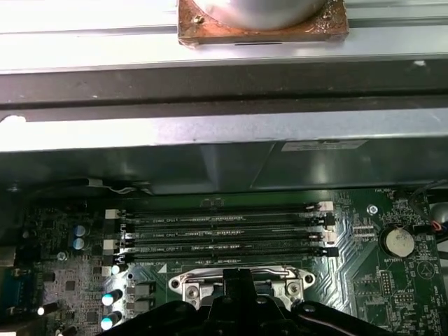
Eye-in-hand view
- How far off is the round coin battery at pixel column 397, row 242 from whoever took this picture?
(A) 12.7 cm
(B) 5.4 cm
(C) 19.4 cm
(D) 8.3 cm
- (C) 19.4 cm
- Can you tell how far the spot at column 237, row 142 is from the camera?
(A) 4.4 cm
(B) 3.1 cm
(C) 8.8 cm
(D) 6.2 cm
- (D) 6.2 cm
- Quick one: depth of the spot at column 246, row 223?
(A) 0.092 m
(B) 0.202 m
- (B) 0.202 m
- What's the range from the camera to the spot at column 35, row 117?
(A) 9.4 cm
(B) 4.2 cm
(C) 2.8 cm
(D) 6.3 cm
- (D) 6.3 cm
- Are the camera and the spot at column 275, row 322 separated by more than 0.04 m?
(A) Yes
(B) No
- (A) Yes
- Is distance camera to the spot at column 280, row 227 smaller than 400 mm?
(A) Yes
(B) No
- (A) Yes
